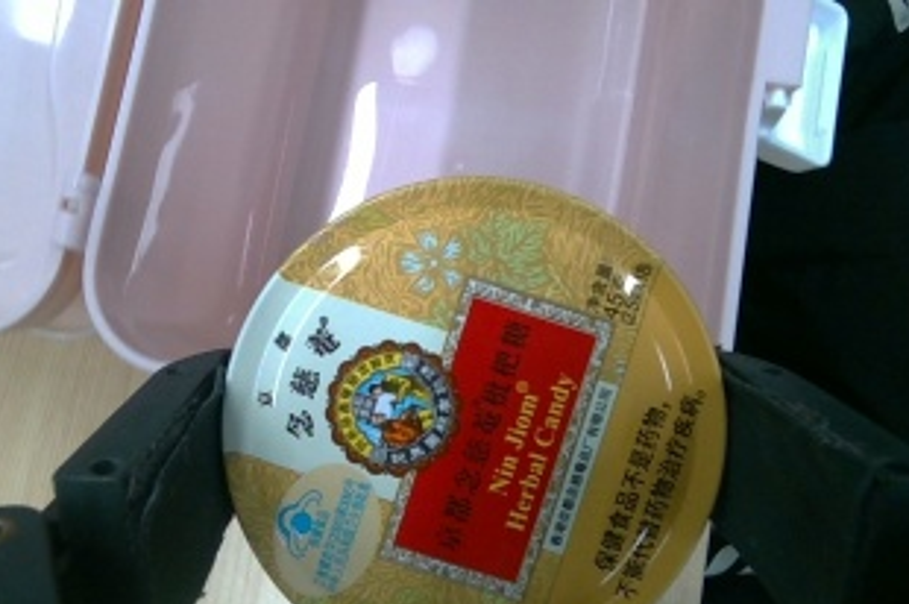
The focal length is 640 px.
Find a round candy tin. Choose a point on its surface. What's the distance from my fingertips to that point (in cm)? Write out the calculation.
Where the fingertips would meet: at (450, 394), depth ~ 11.4 cm
Round candy tin: at (476, 406), depth ~ 8.4 cm
Forward = object depth - fingertip depth = 8.4 - 11.4 = -3.0 cm
Right of the fingertips ~ 0.1 cm
Down from the fingertips ~ 0.0 cm
Total distance = sqrt(forward**2 + right**2 + down**2) = sqrt((-3.0)**2 + 0.1**2 + 0.0**2) = 3.0 cm
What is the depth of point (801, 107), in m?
0.167
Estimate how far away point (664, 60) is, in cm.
27.4
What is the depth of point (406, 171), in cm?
29.2
